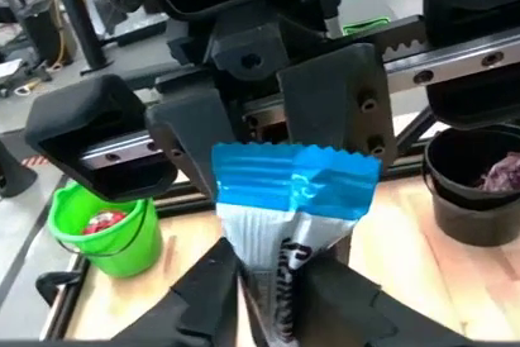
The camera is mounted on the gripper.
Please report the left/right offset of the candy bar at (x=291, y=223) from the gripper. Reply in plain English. From here, 0.3 centimeters to the right.
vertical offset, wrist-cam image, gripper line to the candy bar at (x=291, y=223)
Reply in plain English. I'd say 1.9 centimeters up.
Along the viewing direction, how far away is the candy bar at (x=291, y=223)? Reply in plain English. It's about 8.3 centimeters away.
